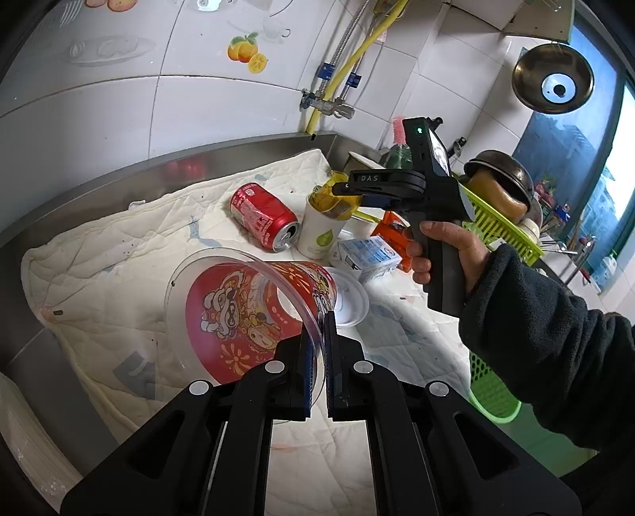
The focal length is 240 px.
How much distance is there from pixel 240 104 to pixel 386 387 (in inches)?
16.35

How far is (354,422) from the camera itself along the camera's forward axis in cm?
20.7

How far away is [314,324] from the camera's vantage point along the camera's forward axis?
0.337 feet

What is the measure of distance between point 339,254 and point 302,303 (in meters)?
0.27

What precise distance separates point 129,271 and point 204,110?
0.24 m

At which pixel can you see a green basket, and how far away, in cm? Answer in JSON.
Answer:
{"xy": [491, 391], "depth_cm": 48.1}

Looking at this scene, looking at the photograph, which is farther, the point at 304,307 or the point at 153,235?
the point at 153,235

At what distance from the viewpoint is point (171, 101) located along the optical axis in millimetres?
212

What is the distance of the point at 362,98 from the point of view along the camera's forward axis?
654 millimetres

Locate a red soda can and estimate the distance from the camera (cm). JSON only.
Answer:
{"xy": [264, 216], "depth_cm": 33.0}

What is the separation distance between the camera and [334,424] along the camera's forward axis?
20.1 cm

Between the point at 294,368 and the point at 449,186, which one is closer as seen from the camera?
the point at 294,368

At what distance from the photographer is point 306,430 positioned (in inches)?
7.40

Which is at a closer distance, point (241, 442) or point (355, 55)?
point (241, 442)

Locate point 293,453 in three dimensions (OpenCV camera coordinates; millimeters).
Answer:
(-23, 176, 165)

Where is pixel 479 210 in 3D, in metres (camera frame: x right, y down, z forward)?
(0.473, -0.137, 0.604)

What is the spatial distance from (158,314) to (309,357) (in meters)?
0.21

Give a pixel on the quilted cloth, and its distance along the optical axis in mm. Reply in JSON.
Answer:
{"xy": [118, 254], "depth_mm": 207}

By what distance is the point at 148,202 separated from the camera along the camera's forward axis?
0.24 meters

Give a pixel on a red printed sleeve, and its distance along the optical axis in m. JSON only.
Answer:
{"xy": [254, 313], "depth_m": 0.164}

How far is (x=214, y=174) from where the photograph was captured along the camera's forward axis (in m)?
0.34
